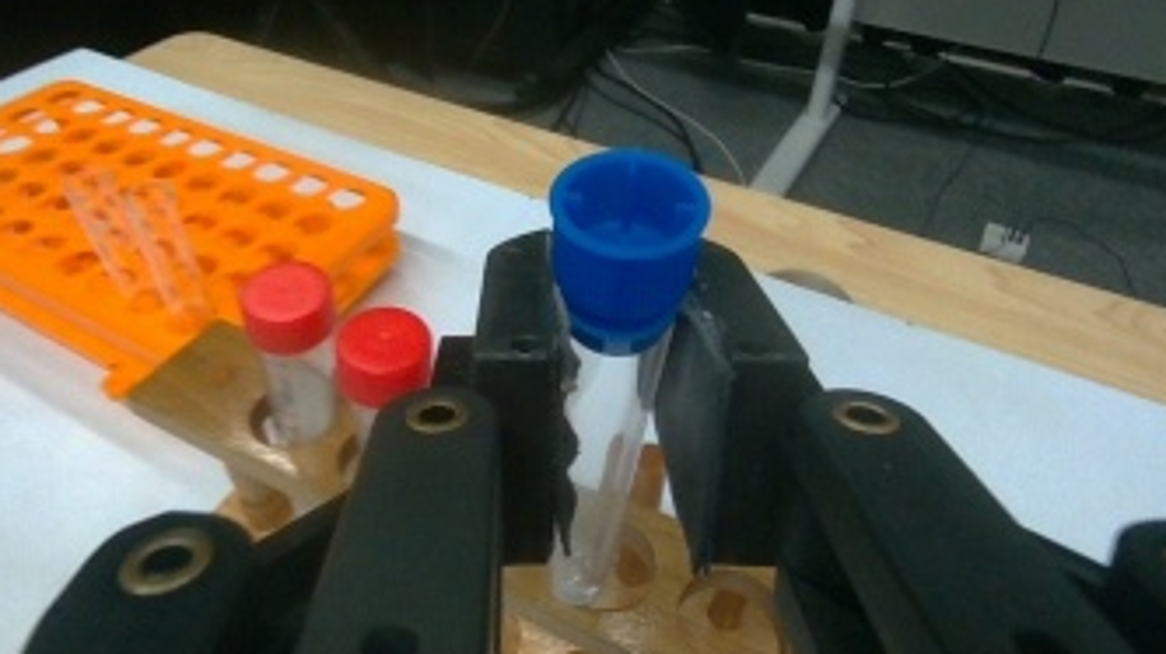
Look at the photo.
Question: Ignore everything else; how wide is the blue screw cap? Tell me briefly.
Answer: Best guess: 0.012 m.

